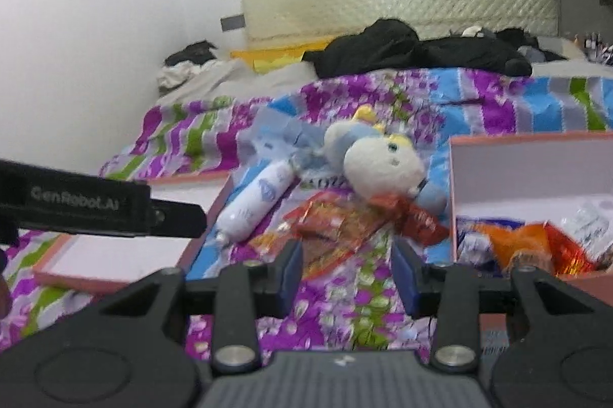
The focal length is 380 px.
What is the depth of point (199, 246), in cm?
56.9
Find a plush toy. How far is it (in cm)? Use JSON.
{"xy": [378, 163], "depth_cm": 56.2}
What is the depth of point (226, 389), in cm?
4.7
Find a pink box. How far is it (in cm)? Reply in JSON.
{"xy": [538, 177], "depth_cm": 57.2}
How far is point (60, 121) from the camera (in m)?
1.244
